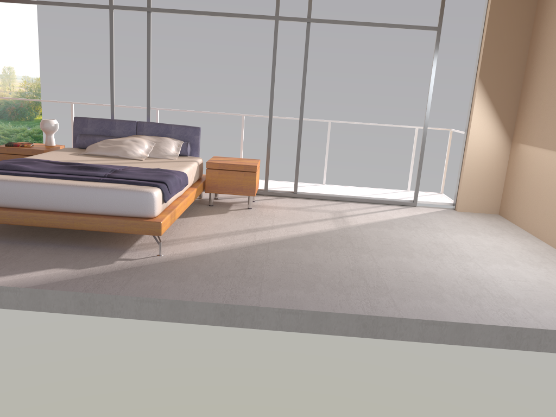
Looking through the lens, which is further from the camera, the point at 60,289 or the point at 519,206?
the point at 519,206

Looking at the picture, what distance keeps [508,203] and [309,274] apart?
380 centimetres

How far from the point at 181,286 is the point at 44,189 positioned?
159 cm

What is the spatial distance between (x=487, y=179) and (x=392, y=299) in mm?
3785

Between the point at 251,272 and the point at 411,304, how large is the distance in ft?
4.24

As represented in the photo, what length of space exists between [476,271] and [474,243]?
96cm

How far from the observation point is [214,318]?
3399 mm

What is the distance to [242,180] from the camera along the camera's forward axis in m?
5.94

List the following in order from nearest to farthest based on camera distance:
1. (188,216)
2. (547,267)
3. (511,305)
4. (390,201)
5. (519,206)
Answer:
(511,305) < (547,267) < (188,216) < (519,206) < (390,201)

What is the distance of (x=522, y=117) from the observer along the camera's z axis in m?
6.25

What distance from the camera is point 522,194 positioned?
20.1ft

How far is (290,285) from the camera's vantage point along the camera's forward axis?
3.76 m

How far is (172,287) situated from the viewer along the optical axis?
3.58 meters

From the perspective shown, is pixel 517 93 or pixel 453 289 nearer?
pixel 453 289

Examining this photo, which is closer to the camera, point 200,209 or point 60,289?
point 60,289

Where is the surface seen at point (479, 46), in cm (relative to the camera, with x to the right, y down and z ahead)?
(266, -214, 637)

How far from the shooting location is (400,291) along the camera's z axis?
3806mm

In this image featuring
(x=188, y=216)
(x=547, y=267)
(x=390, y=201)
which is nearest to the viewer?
(x=547, y=267)

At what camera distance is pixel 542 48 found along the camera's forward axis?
19.3ft

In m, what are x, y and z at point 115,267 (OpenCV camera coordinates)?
(-1.31, 0.48, 3.88)

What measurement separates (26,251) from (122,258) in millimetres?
817

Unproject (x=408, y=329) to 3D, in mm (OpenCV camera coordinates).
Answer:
(912, 843, 3362)

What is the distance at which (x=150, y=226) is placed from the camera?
163 inches
